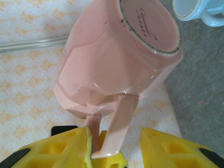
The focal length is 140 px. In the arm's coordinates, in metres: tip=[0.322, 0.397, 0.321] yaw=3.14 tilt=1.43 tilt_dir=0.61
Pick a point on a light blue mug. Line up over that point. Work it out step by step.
Light blue mug: pixel (196, 10)
Spot straight below the gripper: (114, 134)
Error right in the picture ≈ -0.214 m (as if seen from straight overhead; perspective puts the point's pixel right of the landing spot)
Error up in the picture ≈ -0.068 m (as if seen from straight overhead; perspective puts the point's pixel above the landing spot)
Picture right, in the arm's axes = (cos(yaw), sin(yaw)) = (cos(3.14), sin(3.14)) = (-1.000, 0.002)
Picture up, in the arm's axes = (-sin(yaw), cos(yaw)) = (-0.002, -1.000)
Move = error right · picture right + error up · picture up = -0.214 · (-1.000, 0.002) + (-0.068) · (-0.002, -1.000) = (0.214, 0.068) m
Goal = tip + move = (0.322, 0.397) + (0.214, 0.068) = (0.536, 0.465) m
Length of the move = √(0.214² + 0.068²) = 0.225 m
Lined up already (within 0.02 m)? 0.225 ≥ 0.02, so no
